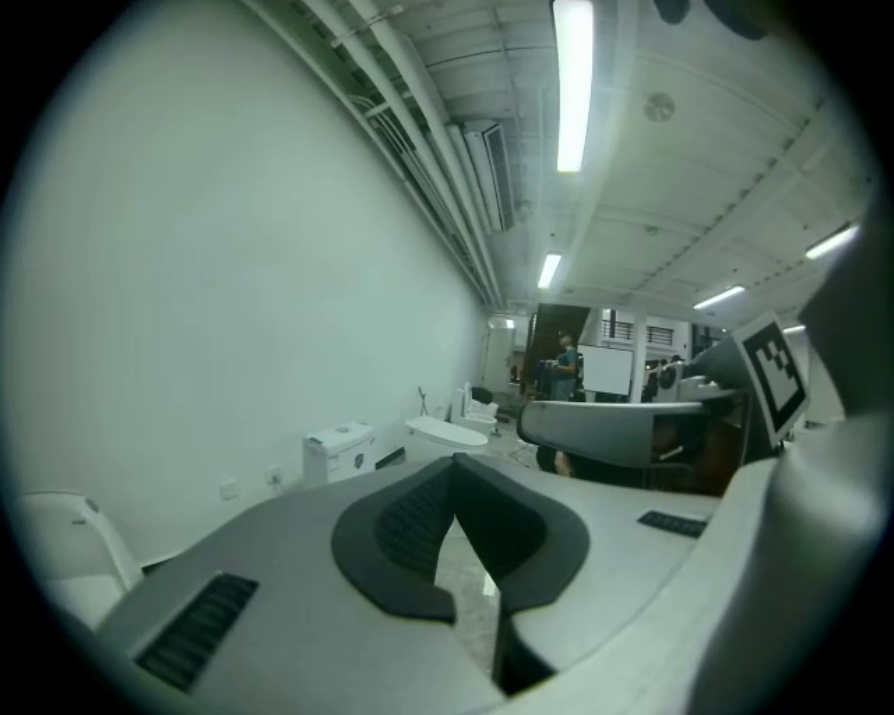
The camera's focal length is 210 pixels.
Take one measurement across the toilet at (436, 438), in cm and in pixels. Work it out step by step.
True size: about 64.1 cm
Edges: (407, 438), (486, 438)
Apparent size = 486 - 407 = 79 px
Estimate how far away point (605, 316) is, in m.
4.191
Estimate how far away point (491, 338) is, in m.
5.262
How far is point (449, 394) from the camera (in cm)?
320.8
